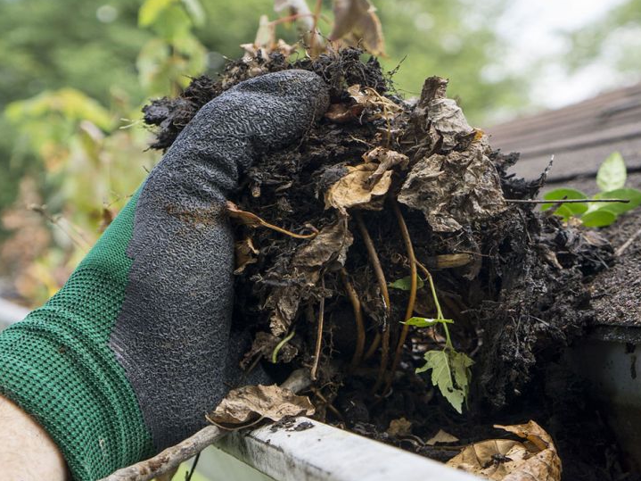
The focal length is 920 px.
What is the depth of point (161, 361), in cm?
35.9
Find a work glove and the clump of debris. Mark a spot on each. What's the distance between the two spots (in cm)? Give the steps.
Work glove: pixel (149, 295), depth ~ 36.2 cm
Clump of debris: pixel (414, 277), depth ~ 35.7 cm
Offset across the image ~ 10.4 cm
Depth offset = 36.2 - 35.7 = 0.5 cm
Total distance = sqrt(offset across the image**2 + depth offset**2) = sqrt(10.4**2 + 0.5**2) = 10.4 cm
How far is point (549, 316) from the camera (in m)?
0.356
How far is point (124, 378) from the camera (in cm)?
35.3
